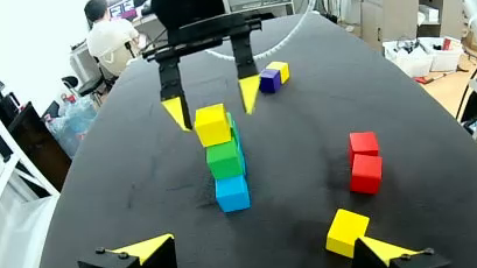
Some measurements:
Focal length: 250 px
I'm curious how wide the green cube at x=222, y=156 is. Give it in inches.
1.3 inches.

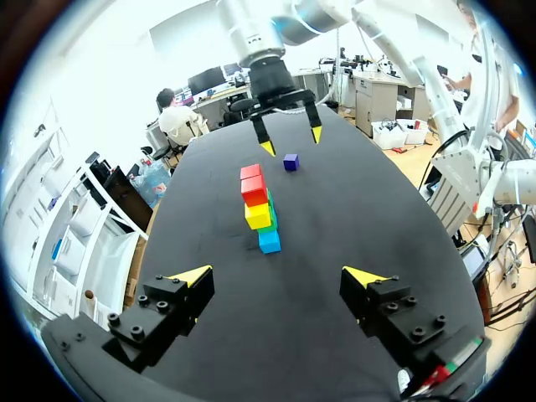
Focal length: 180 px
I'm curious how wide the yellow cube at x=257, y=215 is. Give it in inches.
1.3 inches.

